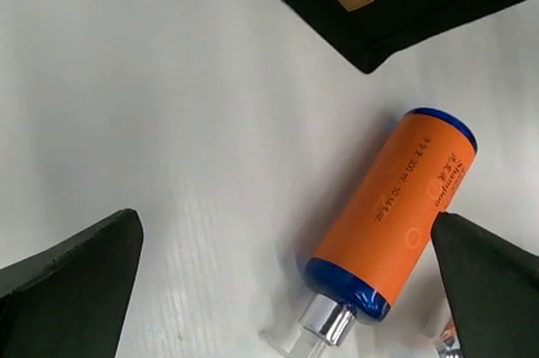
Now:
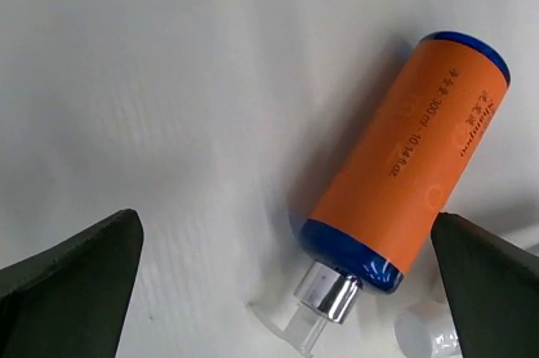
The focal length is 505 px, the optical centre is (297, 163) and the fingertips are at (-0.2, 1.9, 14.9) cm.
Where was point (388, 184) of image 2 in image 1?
[375, 227]
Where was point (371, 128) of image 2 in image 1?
[361, 184]
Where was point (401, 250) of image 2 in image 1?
[387, 282]
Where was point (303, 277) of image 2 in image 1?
[306, 307]
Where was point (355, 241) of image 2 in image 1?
[349, 274]
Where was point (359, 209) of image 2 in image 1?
[352, 247]
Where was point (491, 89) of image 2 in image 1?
[460, 153]
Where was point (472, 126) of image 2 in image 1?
[444, 182]
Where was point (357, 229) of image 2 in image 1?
[351, 264]
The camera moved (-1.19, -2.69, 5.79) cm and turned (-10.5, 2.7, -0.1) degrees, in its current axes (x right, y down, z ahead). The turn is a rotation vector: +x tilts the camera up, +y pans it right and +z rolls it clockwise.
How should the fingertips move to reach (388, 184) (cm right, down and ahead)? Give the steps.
Same point in image 1: (375, 227)
Lens distortion: small
Without the rotation = (375, 227) rotated by (10.5, -2.7, 0.1) degrees = (350, 134)
Disparity in y = 134 − 184 = -50 px
Pixels from centre = 134 − 163 = -29 px
Depth = (focal length × move down − pixels from centre × move ahead) ÷ disparity = (505 × (-2.69) − (-29) × 5.79) ÷ (-50) = (-1358.45 − (-167.91)) ÷ (-50) = -1190.54 ÷ (-50) = 23.8 cm
Right of the camera = (x − centre x) × depth ÷ focal length = (388 − 297) × 23.8 ÷ 505 = 4.3 cm
Down from the camera = (y − centre y) × depth ÷ focal length = (184 − 163) × 23.8 ÷ 505 = 1.0 cm
From the fingertips = (right, down, depth) − fingertips = (4.3, 1.0, 23.8) − (-0.2, 1.9, 14.9) = (4.5, -0.9, 8.9) cm
Is that point where the fingertips would close? no
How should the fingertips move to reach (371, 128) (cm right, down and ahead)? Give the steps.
Same point in image 1: (361, 184)
Lens distortion: small
Without the rotation = (361, 184) rotated by (10.5, -2.7, 0.1) degrees = (337, 91)
Disparity in y = 91 − 128 = -37 px
Pixels from centre = 91 − 163 = -72 px
Depth = (focal length × move down − pixels from centre × move ahead) ÷ disparity = (505 × (-2.69) − (-72) × 5.79) ÷ (-37) = (-1358.45 − (-416.88)) ÷ (-37) = -941.57 ÷ (-37) = 25.4 cm
Right of the camera = (x − centre x) × depth ÷ focal length = (371 − 297) × 25.4 ÷ 505 = 3.7 cm
Down from the camera = (y − centre y) × depth ÷ focal length = (128 − 163) × 25.4 ÷ 505 = -1.8 cm
From the fingertips = (right, down, depth) − fingertips = (3.7, -1.8, 25.4) − (-0.2, 1.9, 14.9) = (3.9, -3.7, 10.5) cm
Is that point where the fingertips would close? no
